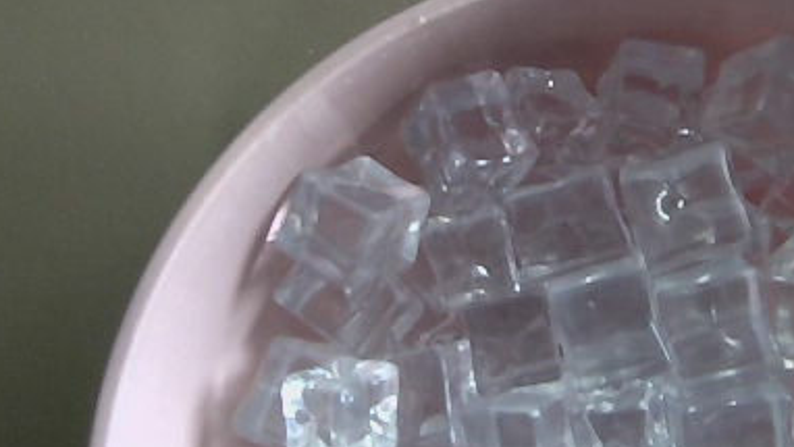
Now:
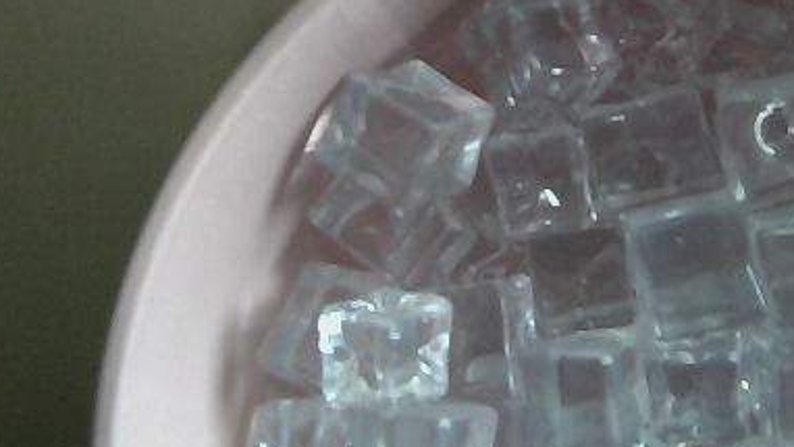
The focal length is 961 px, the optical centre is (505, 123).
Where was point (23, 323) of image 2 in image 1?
[23, 403]
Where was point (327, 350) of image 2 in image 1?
[289, 414]
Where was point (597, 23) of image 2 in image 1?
[516, 119]
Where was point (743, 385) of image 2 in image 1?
[655, 429]
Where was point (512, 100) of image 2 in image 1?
[445, 188]
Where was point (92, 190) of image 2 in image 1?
[83, 279]
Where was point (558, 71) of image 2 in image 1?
[482, 162]
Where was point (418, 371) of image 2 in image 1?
[369, 429]
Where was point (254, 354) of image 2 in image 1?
[228, 421]
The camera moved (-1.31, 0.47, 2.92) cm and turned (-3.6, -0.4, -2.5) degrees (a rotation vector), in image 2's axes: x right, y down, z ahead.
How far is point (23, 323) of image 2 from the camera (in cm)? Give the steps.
In image 1: (23, 403)
Lens distortion: small
With the camera's turn undone = (23, 403) rotated by (3.6, 0.4, 2.5) degrees = (28, 317)
Disparity in y = 317 - 323 = -6 px, too small to triangulate
Estimated depth ≈ 23.4 cm
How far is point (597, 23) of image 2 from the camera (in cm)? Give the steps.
In image 1: (516, 119)
Lens distortion: small
With the camera's turn undone = (516, 119) rotated by (3.6, 0.4, 2.5) degrees = (524, 59)
Disparity in x = 524 - 597 = -73 px
Pixels from centre = 524 - 505 = 19 px
Depth = (focal length * move right - pixels from centre * move ahead) / disparity = (961 * (-1.31) - 19 * 2.92) / (-73) = (-1258.91 - 55.48) / (-73) = -1314.39 / (-73) = 18.0 cm
